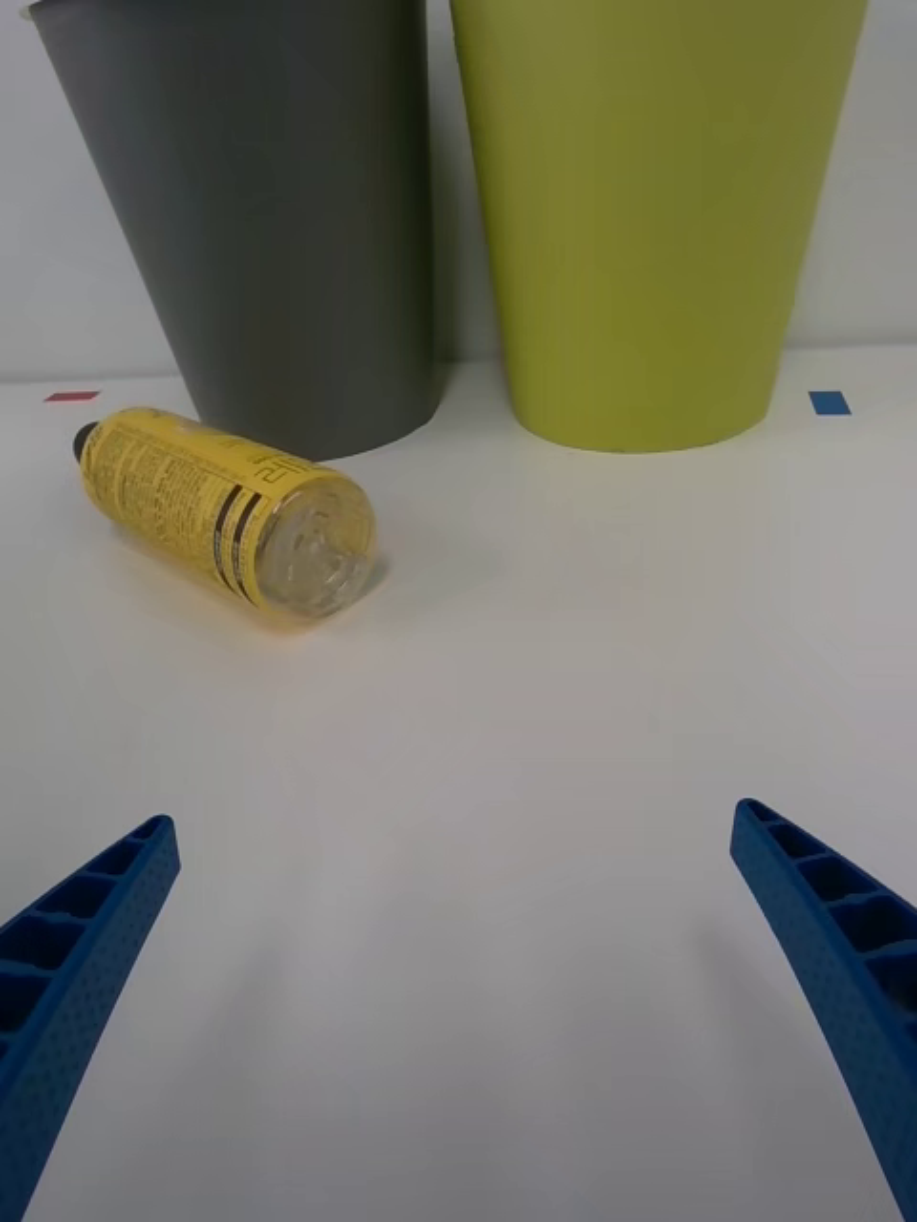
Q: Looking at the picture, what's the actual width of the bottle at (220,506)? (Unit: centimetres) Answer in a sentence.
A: Side to side, the width of the bottle at (220,506) is about 6.3 centimetres.
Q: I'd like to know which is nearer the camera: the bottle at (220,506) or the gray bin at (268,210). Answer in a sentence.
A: Between the bottle at (220,506) and the gray bin at (268,210), the lens is nearest to the bottle.
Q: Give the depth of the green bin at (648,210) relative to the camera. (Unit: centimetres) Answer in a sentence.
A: The distance from the camera to the green bin at (648,210) is 33.7 centimetres.
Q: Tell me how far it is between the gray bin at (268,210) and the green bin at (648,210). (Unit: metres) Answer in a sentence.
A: The distance from the gray bin at (268,210) to the green bin at (648,210) is 0.181 metres.
